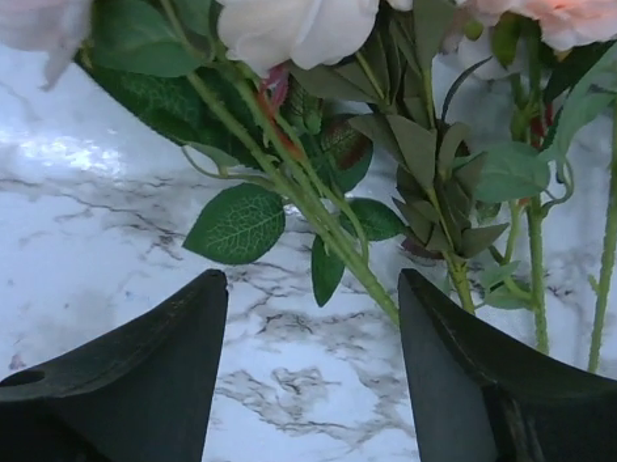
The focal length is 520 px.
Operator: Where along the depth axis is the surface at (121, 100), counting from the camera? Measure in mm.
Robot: Maybe 172mm.
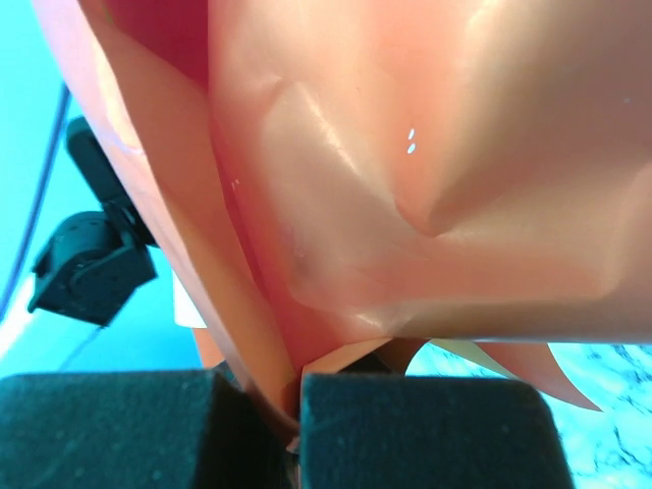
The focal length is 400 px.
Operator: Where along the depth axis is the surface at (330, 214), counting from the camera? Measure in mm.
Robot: Maybe 85mm.
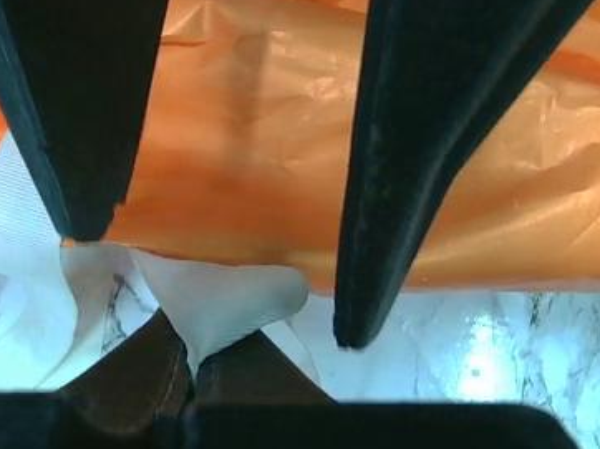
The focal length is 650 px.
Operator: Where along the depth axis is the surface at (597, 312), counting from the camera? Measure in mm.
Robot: Maybe 250mm.
